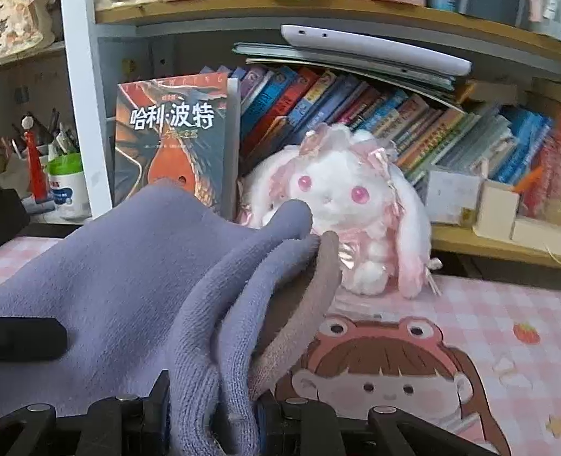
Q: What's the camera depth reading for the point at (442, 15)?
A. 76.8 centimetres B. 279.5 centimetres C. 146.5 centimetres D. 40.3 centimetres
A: D.
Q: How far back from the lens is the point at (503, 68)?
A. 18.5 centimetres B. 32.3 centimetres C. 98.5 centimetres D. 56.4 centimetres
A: D.
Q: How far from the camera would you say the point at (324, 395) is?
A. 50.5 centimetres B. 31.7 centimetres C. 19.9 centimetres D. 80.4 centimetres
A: B.
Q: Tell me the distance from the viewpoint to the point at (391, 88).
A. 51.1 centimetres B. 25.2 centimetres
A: A.
